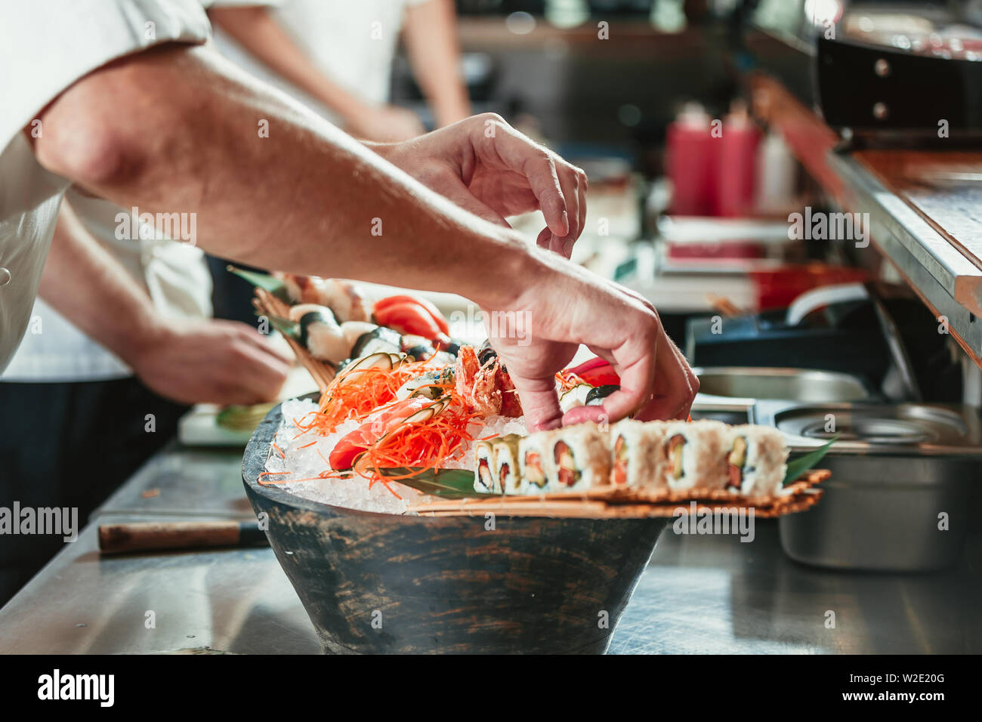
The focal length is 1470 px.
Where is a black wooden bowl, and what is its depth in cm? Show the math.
Pixel: (449, 575)
Opposite edges: (269, 542), (628, 598)
Size in the image = √((628 - 269)² + (598 - 542)²) = 363 px
True size ≈ 21.6 cm
Distance from the camera = focal length × true size / size in the image = 1470 × 21.6 / 363 = 87.5 cm
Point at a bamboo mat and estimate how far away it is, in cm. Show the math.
Pixel: (632, 501)
Opposite edges: (409, 510), (821, 495)
Size in the image = √((821 - 409)² + (510 - 495)²) = 412 px
True size ≈ 22.2 cm
Distance from the camera = focal length × true size / size in the image = 1470 × 22.2 / 412 = 79.2 cm
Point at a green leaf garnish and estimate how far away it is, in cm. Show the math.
Pixel: (440, 482)
Opposite edges: (379, 470), (499, 495)
Size in the image = √((499 - 379)² + (495 - 470)²) = 123 px
True size ≈ 7.3 cm
Distance from the camera = focal length × true size / size in the image = 1470 × 7.3 / 123 = 87.2 cm
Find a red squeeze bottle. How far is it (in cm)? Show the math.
Pixel: (736, 164)
Opposite edges: (733, 217), (740, 102)
Size in the image = √((740 - 733)² + (217 - 102)²) = 115 px
True size ≈ 19.5 cm
Distance from the camera = focal length × true size / size in the image = 1470 × 19.5 / 115 = 249.3 cm
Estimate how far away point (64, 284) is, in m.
1.478
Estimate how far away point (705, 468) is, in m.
0.785
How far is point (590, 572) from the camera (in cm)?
87.6
